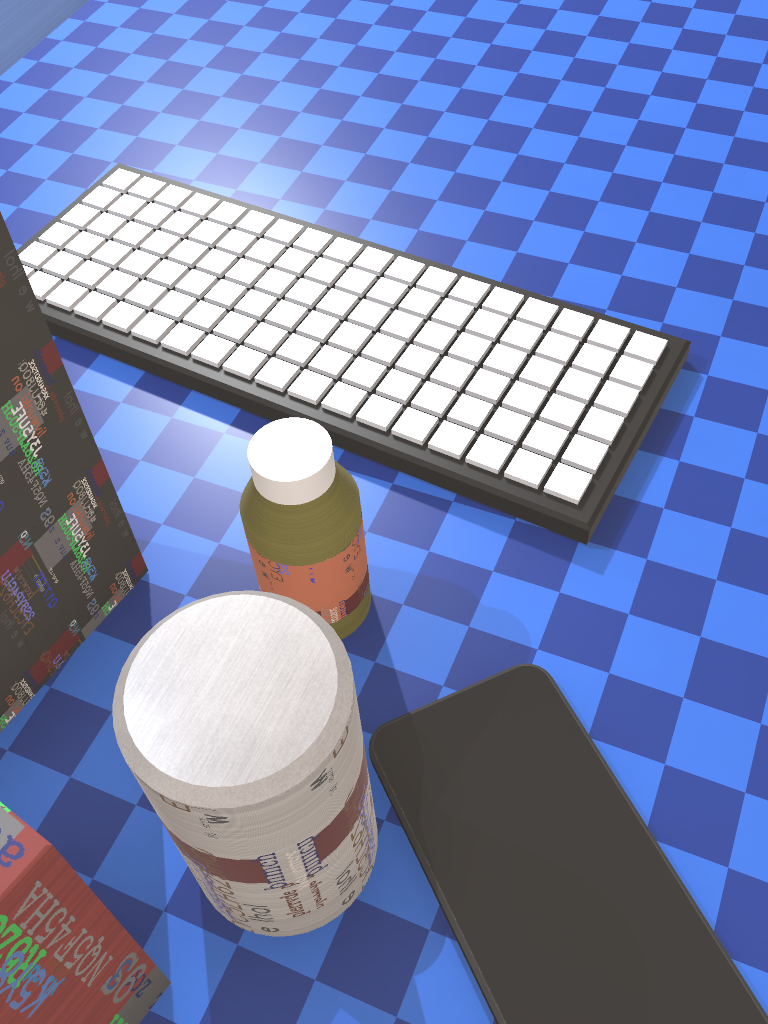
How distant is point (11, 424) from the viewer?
1.125ft

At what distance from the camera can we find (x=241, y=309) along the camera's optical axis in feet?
1.737

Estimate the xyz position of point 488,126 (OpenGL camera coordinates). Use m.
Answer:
(0.066, 0.243, -0.649)

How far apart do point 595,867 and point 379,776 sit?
8.3 centimetres

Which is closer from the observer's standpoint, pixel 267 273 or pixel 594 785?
pixel 594 785

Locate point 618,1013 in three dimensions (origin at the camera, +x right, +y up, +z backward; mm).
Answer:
(75, -159, -327)

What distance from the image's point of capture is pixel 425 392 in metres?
0.486

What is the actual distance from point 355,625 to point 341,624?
10 millimetres

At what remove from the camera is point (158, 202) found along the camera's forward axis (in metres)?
0.592

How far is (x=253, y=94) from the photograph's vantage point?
0.687 metres

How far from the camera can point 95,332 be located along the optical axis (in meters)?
0.529

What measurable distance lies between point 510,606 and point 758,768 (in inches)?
4.48

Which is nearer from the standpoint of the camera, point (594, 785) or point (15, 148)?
point (594, 785)

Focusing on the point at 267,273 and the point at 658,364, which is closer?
the point at 658,364

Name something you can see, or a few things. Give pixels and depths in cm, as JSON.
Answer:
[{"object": "can", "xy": [253, 757], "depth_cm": 26.4}]

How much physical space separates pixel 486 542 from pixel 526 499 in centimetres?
2.6

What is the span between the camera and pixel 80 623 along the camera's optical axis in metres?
0.423

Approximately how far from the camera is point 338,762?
0.910ft
